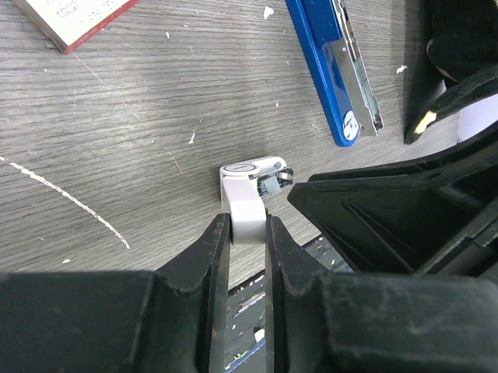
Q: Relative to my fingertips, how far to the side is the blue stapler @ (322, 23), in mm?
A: right 55
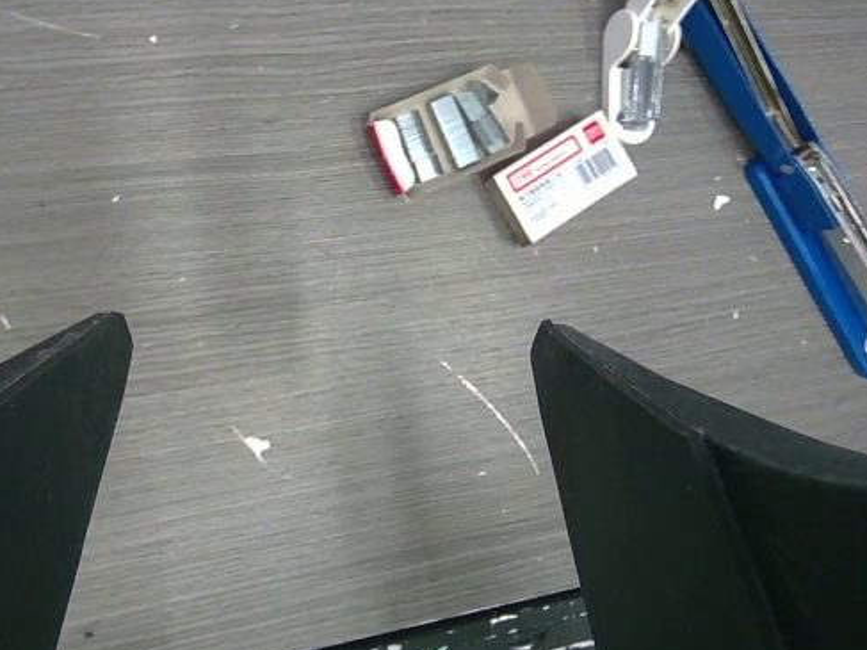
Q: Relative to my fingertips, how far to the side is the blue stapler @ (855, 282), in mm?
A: right 285
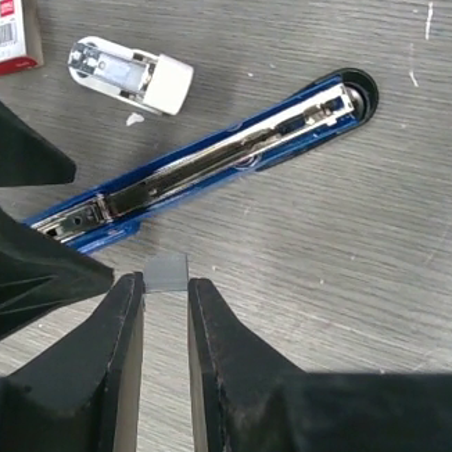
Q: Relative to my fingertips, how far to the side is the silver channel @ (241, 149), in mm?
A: right 34
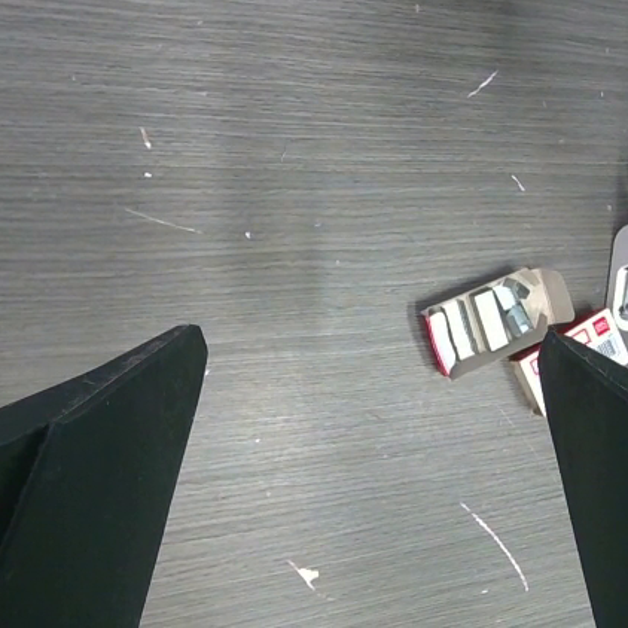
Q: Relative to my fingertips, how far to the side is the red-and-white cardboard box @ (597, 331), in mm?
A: right 133
